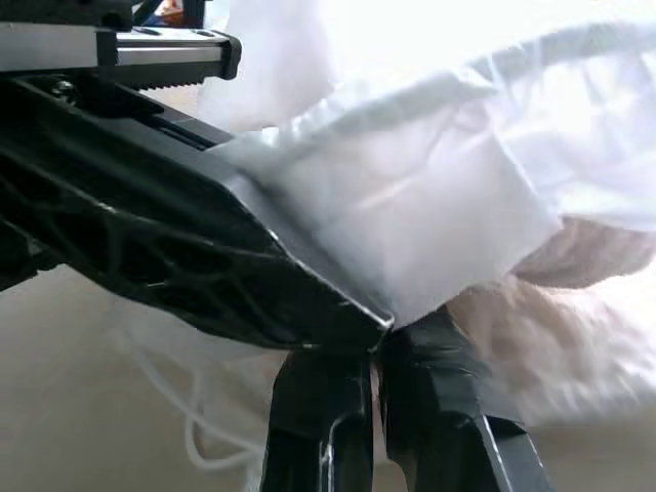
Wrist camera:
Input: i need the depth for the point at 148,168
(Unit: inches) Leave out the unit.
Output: 2.4
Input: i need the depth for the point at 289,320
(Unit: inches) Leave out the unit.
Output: 2.4
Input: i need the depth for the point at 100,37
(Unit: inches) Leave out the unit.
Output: 2.9
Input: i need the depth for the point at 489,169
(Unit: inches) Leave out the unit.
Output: 2.4
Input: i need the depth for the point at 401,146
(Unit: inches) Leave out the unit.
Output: 2.5
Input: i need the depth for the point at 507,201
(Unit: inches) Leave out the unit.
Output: 2.5
